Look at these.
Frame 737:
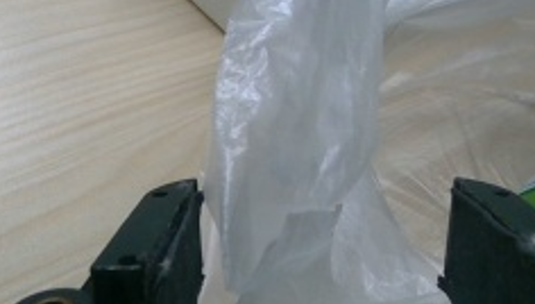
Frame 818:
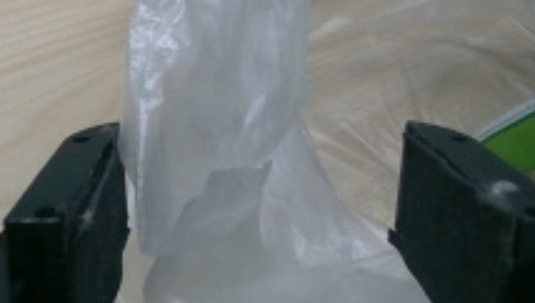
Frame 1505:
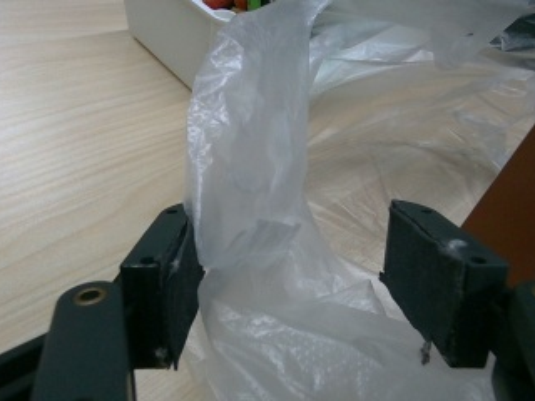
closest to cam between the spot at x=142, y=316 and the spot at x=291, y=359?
spot at x=142, y=316

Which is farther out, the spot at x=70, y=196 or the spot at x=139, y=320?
spot at x=70, y=196

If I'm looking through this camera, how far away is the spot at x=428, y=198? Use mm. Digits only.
273

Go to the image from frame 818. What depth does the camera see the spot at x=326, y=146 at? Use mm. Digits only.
243

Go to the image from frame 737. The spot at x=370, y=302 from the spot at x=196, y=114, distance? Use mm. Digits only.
126

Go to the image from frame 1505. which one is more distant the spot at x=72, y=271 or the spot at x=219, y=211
spot at x=72, y=271

